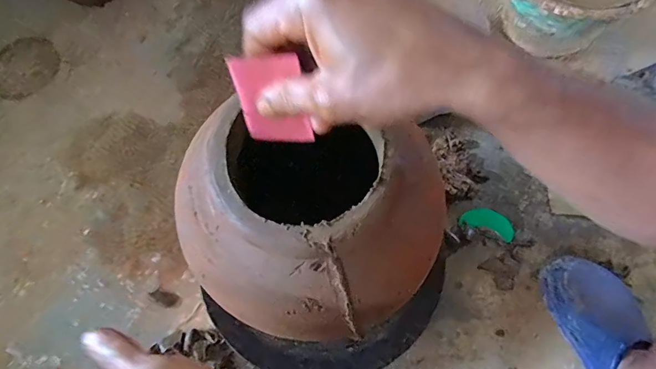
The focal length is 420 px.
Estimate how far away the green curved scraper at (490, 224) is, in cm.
67.9
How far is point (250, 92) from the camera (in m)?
0.280
